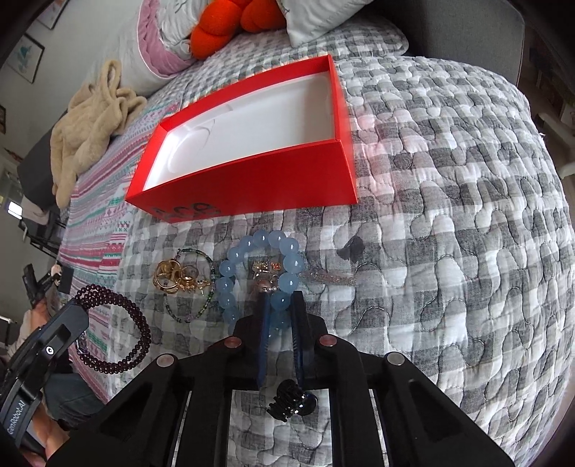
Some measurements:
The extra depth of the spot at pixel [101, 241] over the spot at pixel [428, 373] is 31.4 centimeters.
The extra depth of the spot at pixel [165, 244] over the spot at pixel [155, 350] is 3.9 centimeters.
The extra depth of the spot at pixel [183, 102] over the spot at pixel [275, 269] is 22.3 centimeters.
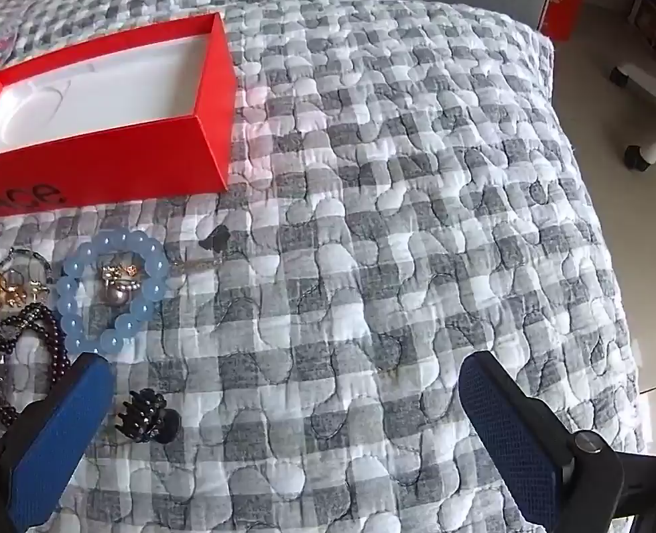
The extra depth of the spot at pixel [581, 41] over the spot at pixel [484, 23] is 64.3 centimeters.
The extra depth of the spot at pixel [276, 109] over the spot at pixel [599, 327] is 6.0 centimeters.
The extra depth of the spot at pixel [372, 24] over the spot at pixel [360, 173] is 6.0 centimeters.
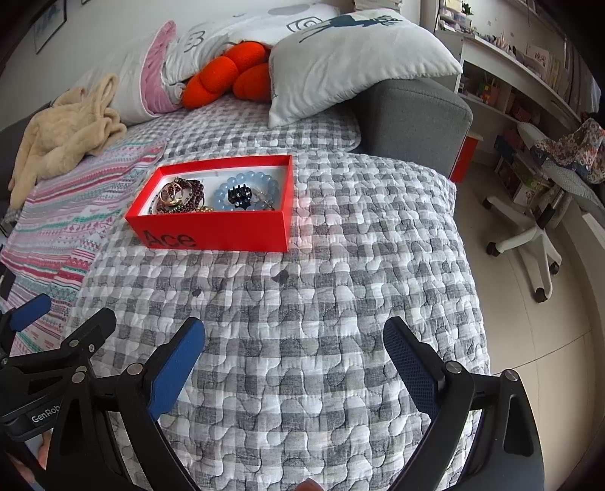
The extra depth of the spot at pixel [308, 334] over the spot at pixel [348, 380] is 2.6 centimeters.
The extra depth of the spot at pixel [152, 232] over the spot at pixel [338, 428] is 8.7 centimeters.
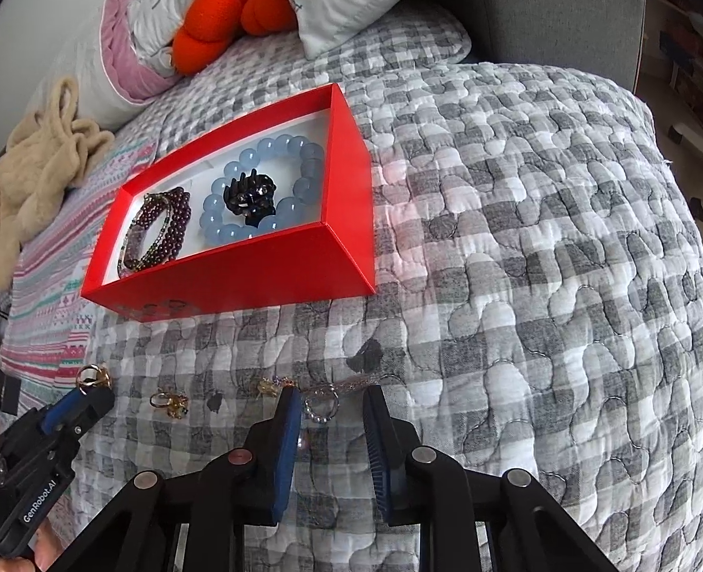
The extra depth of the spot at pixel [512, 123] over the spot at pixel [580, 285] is 4.8 centimeters.
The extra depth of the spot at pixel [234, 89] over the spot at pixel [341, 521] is 25.0 centimeters.
